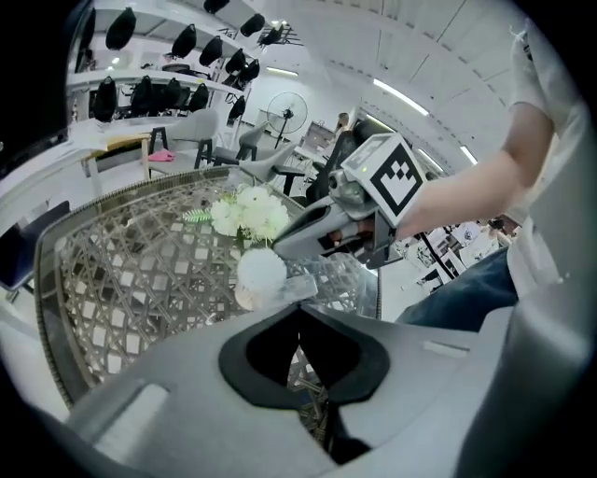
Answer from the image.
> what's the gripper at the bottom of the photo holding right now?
it doesn't look like it's holding anything.
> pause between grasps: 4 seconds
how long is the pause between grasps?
4 seconds
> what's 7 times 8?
56
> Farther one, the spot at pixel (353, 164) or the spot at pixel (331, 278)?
The spot at pixel (331, 278).
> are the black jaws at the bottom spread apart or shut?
they look closed or nearly so, with the tips meeting.
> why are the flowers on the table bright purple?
they aren't purple, the flowers are white or cream.
